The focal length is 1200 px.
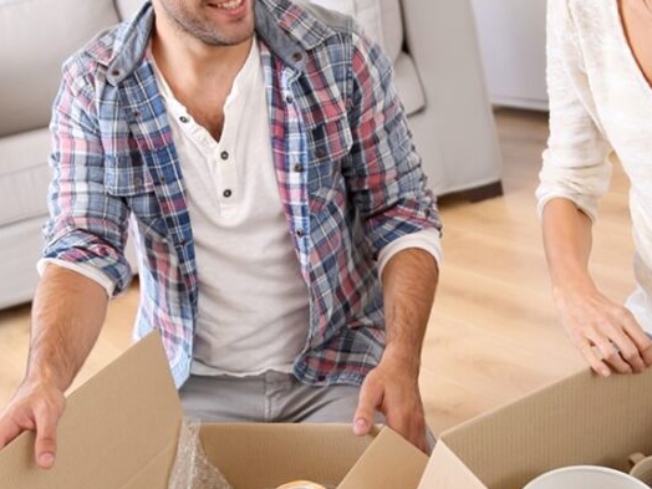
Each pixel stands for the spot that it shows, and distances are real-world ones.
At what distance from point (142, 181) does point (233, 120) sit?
13cm

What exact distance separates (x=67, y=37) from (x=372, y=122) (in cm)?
231

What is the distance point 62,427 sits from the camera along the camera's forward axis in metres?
0.94

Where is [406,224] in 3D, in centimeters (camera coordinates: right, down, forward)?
(10, -2, 145)

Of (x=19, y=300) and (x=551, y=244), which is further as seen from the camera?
(x=19, y=300)

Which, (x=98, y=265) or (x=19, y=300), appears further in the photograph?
(x=19, y=300)

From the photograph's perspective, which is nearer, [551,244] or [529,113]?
[551,244]

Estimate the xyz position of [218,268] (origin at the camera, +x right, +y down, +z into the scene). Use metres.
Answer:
(-0.13, 0.03, 1.48)

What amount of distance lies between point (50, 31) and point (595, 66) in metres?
2.58

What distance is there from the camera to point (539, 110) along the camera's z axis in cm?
407

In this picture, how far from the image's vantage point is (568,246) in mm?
1290

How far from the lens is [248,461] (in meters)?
1.06

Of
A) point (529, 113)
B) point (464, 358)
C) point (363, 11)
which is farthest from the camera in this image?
point (529, 113)

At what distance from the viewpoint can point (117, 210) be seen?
1422 millimetres

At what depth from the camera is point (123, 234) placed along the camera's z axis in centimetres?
143

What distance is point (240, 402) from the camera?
1.48 meters

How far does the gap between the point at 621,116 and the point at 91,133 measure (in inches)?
24.0

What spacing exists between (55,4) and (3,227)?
788 mm

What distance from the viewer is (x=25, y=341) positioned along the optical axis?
10.4 ft

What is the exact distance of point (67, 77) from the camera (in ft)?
4.77

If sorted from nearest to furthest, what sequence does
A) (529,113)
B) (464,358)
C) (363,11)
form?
1. (464,358)
2. (363,11)
3. (529,113)

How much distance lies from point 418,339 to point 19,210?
2.07 m

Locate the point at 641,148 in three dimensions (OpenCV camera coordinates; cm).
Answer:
(33, -10, 124)
